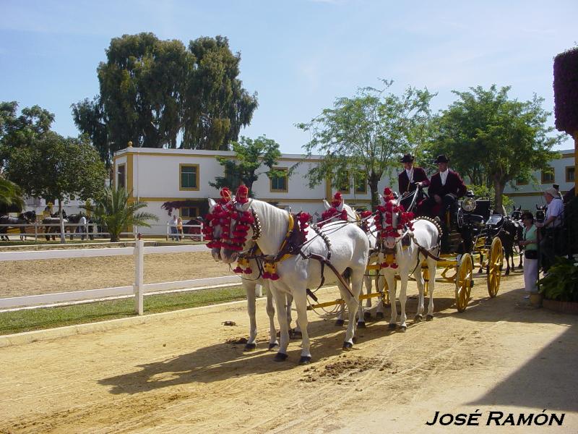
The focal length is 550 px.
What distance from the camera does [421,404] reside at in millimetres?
5375

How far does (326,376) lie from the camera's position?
6484 millimetres

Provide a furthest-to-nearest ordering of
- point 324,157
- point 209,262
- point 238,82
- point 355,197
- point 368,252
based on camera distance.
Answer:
point 238,82
point 355,197
point 324,157
point 209,262
point 368,252

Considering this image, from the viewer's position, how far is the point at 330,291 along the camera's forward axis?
13844 mm

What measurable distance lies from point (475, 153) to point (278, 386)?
3478 cm

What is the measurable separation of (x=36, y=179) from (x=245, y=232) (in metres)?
26.0

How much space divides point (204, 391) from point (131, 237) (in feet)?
97.2

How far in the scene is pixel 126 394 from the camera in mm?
5992

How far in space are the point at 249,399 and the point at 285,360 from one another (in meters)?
1.67

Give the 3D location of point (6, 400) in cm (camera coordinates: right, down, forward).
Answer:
(-297, 192, 582)

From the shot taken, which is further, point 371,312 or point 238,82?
point 238,82

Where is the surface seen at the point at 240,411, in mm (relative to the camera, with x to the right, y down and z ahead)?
(-471, 1875, 5352)

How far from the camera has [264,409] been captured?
5.39 meters

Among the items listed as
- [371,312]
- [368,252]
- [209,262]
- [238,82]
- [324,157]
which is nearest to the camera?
[368,252]

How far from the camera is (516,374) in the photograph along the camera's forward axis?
629cm

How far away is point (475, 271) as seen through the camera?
1844 centimetres

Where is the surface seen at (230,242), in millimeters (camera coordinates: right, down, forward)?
(-702, 306, 6602)

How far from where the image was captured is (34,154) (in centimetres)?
2928

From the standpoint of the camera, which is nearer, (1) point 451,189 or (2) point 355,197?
(1) point 451,189

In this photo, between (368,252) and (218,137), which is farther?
(218,137)

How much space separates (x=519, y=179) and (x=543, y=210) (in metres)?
29.4

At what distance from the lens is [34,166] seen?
29.2 metres

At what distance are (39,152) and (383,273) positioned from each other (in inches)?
999
